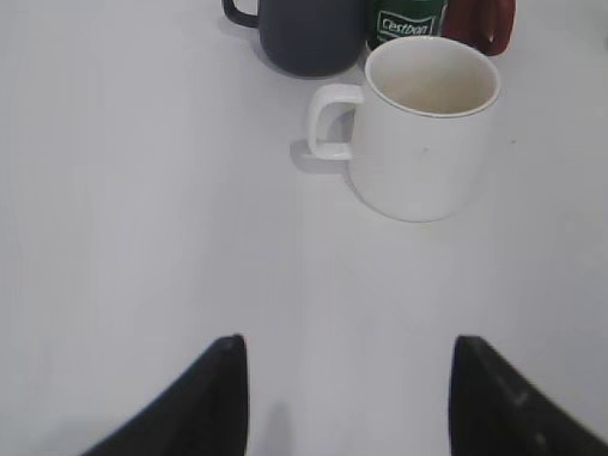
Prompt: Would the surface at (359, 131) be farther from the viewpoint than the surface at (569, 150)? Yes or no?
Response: No.

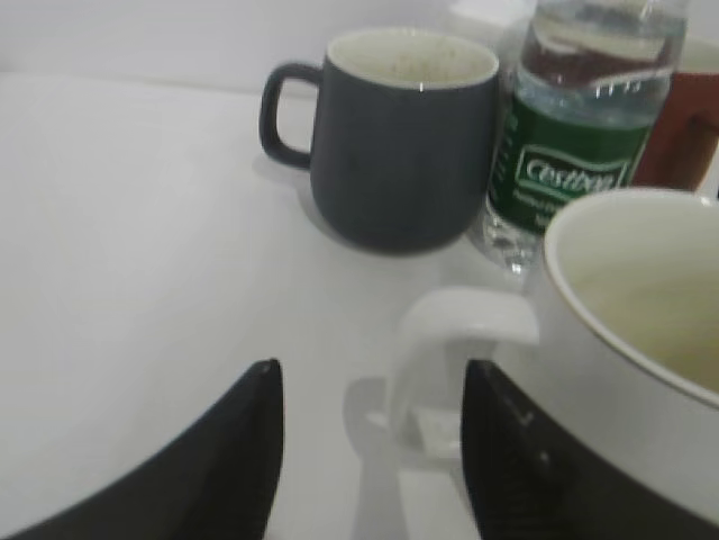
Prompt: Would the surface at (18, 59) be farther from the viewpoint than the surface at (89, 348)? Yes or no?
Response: Yes.

